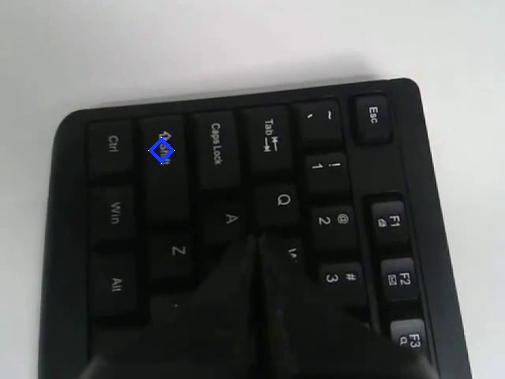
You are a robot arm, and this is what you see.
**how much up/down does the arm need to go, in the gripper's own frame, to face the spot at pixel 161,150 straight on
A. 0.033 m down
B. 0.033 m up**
B

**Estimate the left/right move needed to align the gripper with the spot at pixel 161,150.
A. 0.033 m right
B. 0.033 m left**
B

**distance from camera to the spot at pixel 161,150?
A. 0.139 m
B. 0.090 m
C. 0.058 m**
A

